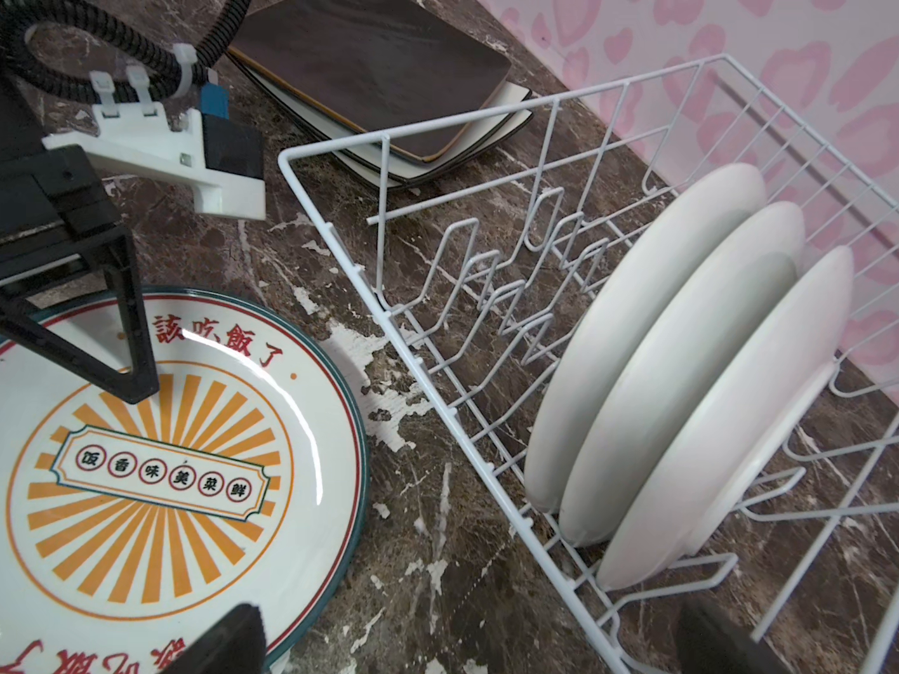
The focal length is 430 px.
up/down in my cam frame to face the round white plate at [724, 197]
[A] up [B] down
A
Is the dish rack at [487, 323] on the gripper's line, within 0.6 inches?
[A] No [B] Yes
A
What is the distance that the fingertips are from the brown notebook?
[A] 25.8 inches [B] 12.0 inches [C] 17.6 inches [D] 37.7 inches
C
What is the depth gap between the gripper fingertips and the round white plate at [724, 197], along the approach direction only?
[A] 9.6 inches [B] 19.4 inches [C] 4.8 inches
C
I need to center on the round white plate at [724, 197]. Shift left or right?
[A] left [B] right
B
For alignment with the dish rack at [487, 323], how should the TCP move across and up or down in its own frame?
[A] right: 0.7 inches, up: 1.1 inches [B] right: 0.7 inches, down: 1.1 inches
B
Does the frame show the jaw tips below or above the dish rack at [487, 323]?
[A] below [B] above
A
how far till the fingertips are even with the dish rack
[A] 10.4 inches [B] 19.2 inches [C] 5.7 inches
A
